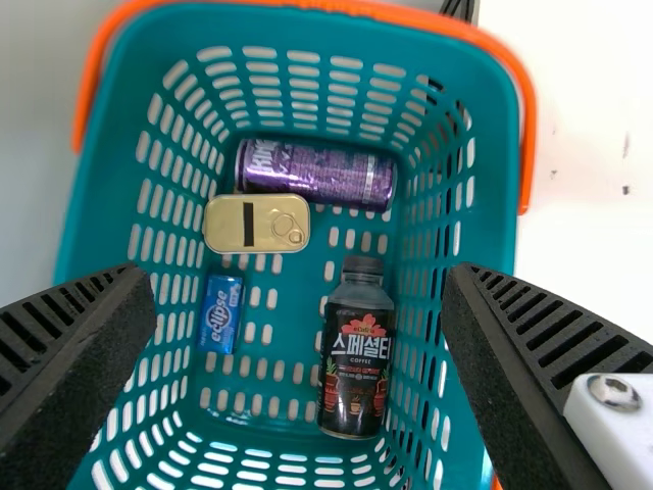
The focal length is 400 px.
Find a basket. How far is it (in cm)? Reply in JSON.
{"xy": [200, 77], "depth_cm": 32.2}
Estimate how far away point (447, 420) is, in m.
0.260
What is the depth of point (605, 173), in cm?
30.5
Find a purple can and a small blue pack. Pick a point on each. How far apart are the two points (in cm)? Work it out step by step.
Purple can: pixel (328, 176), depth ≈ 38.0 cm
Small blue pack: pixel (220, 308), depth ≈ 39.7 cm
Offset in the image plane ≈ 16.8 cm
Depth offset = 39.7 − 38.0 = 1.7 cm
Distance = √(offset in the image plane² + depth offset²) = √(16.8² + 1.7²) = 16.9 cm
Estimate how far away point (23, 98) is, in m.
0.335
